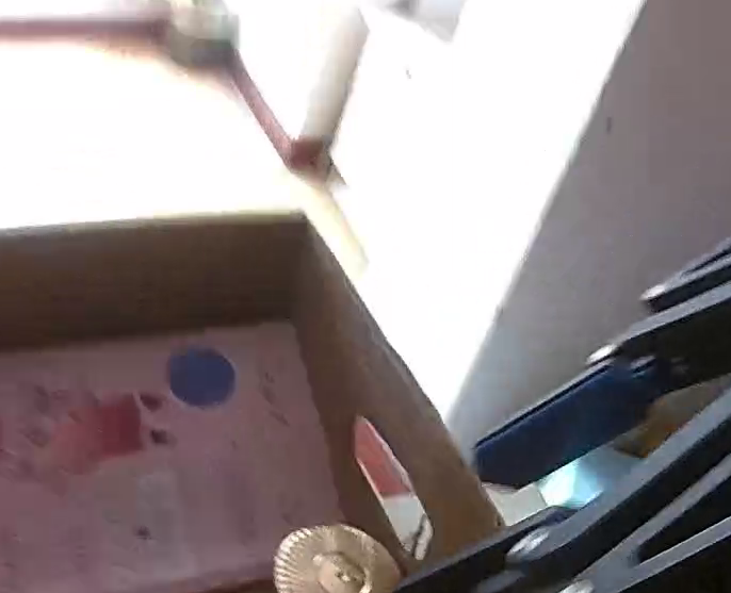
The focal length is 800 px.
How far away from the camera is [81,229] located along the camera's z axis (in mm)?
350

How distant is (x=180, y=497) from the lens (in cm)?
36.0

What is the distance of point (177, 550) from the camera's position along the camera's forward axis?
0.348 m

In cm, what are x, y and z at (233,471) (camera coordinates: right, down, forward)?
(-6.2, 8.2, 37.5)

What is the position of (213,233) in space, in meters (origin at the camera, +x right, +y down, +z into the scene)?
(-0.071, -0.031, 0.382)

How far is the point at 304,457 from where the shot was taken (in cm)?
39.1

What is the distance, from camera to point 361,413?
1.219ft

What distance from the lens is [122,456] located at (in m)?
0.358

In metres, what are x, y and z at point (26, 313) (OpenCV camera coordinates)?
(-0.158, 0.004, 0.356)

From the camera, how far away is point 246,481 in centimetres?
37.4

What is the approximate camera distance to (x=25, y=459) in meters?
0.340

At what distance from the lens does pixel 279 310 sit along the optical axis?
16.47 inches
